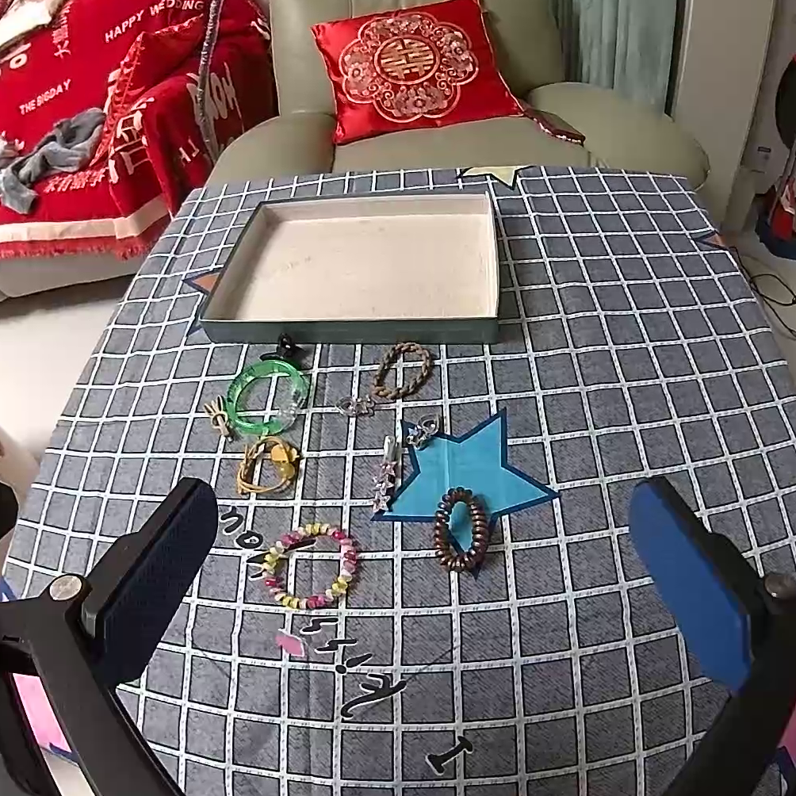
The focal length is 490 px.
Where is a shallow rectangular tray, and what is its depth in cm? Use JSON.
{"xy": [347, 331], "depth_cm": 44.7}
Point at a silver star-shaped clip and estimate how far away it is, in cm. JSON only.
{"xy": [387, 477], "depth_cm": 36.7}
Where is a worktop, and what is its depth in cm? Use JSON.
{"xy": [633, 358], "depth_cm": 42.1}
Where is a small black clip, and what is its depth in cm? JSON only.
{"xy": [288, 348], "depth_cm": 44.9}
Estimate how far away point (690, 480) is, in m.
0.34
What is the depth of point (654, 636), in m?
0.26
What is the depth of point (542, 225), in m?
0.56
